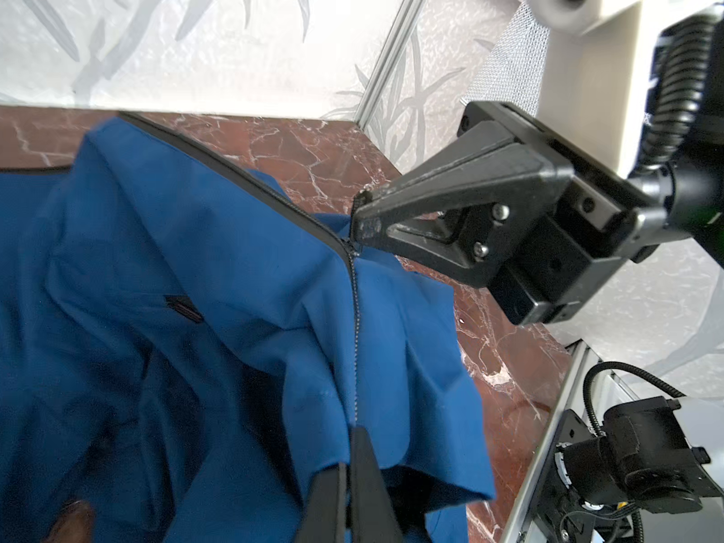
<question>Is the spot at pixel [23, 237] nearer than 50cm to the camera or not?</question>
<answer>yes</answer>
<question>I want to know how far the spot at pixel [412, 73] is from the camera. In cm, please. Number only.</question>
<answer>73.6</answer>
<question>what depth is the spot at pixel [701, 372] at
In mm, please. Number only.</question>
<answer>555</answer>
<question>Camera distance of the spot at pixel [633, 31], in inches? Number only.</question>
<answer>3.9</answer>
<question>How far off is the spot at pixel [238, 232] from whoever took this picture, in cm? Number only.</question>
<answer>14.9</answer>
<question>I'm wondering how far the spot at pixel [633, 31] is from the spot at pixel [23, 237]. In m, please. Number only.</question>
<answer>0.382</answer>
